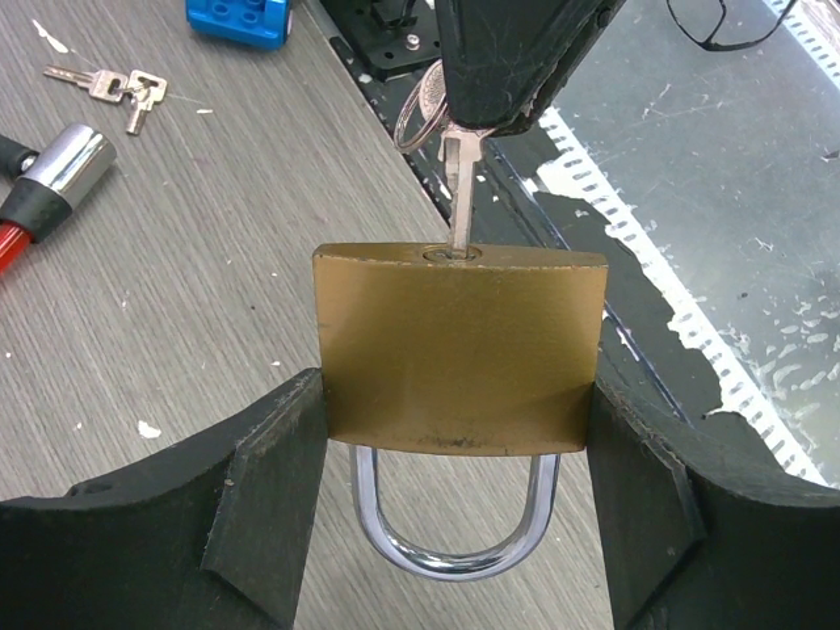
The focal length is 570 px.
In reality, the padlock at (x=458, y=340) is 0.065 metres wide.
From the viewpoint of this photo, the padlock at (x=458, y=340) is 0.127 metres away.
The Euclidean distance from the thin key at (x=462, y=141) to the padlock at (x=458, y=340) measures 0.043 metres.
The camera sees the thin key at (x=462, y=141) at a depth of 0.116 metres.
